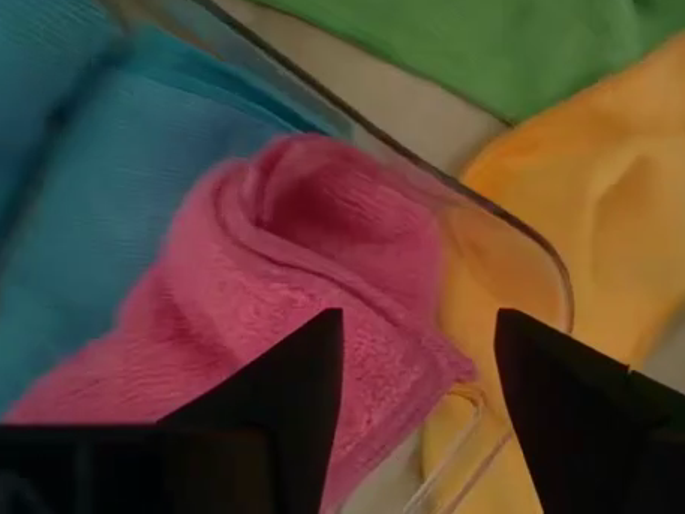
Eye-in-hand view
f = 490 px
Is it false that the green towel near (x=514, y=36) sits right of the photo's centre? no
Suppose another picture is butted against this photo's left edge. Is the blue towel near (x=35, y=24) nearer that shared border than the opposite edge? yes
